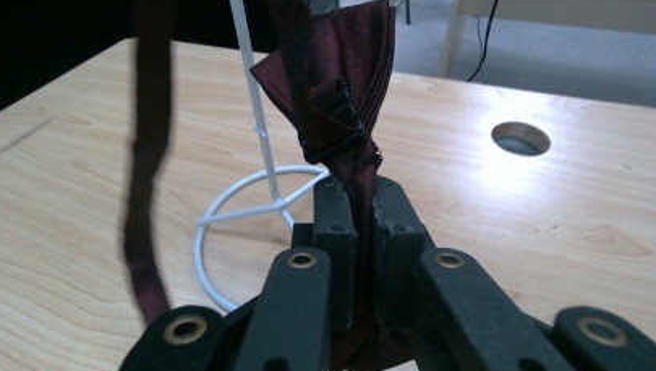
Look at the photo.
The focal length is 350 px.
<question>Estimate how far the point at (434, 132) lies from the point at (645, 117) in the physical scene. In meters, please. Format: JSON</question>
<answer>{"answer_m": 0.196}</answer>
<question>Is the point at (438, 83) in front of the point at (68, 248), as seen from the camera? Format: JSON</question>
<answer>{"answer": false}</answer>
<question>Measure how far the point at (496, 25) and the point at (97, 237) are from each other. In meters, please. Format: JSON</question>
<answer>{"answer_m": 2.208}</answer>
<question>Determine whether the point at (434, 132) is positioned at a distance of less than 0.18 m from the camera. Format: JSON</question>
<answer>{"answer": false}</answer>
<question>The point at (438, 83) and the point at (247, 140): distance? In meters, please. Format: JSON</question>
<answer>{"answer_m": 0.216}</answer>
<question>How far off is the point at (247, 140) from whoever took this picture? In meters, please. Format: JSON</question>
<answer>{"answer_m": 0.339}</answer>
